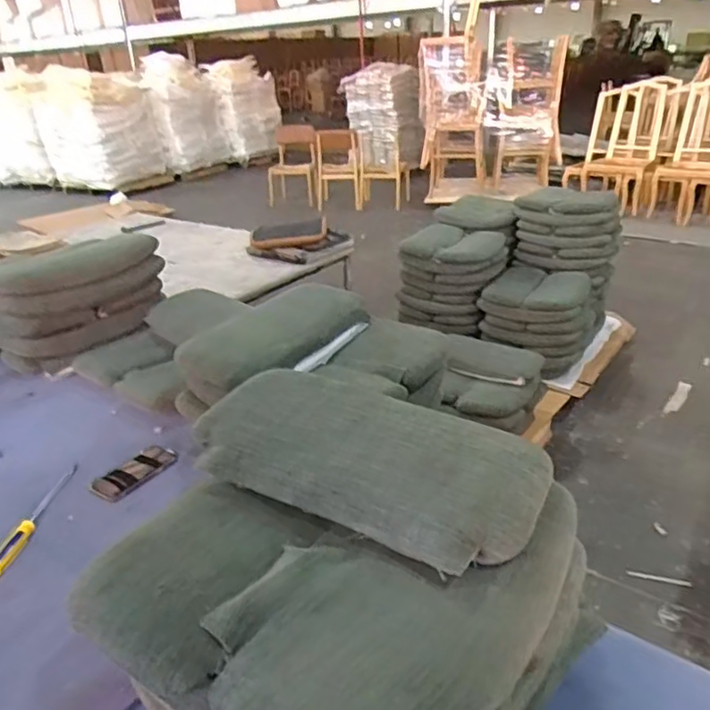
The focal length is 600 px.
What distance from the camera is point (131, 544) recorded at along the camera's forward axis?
2.143ft

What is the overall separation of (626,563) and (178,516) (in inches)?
67.10

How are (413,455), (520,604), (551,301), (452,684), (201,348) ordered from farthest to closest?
(551,301) → (201,348) → (413,455) → (520,604) → (452,684)

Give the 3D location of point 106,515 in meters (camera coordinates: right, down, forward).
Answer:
(-0.451, 0.292, 1.087)

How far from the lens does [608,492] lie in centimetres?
224.4

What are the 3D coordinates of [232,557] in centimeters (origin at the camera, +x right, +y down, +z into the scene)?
(-12.9, 21.3, 63.0)

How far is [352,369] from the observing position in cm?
118.2

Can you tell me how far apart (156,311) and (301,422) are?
113.2cm

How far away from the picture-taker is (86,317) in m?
1.585

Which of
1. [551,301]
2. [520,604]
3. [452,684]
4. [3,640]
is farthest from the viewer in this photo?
[551,301]

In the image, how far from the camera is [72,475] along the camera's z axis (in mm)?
1212

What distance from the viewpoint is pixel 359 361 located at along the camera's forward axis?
1.214 meters

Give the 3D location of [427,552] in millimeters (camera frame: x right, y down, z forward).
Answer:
(74, 200, 606)

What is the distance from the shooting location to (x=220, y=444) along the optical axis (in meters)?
0.775

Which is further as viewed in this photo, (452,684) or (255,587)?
(255,587)

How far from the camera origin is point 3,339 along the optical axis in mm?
1556

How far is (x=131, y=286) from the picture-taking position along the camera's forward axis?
165.4cm

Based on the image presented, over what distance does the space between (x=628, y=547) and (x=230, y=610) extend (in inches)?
69.23

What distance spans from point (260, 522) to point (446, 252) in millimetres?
2396

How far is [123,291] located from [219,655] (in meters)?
1.287

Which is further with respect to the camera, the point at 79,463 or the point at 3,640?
the point at 79,463

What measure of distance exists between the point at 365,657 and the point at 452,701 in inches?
3.16

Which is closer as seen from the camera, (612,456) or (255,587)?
(255,587)
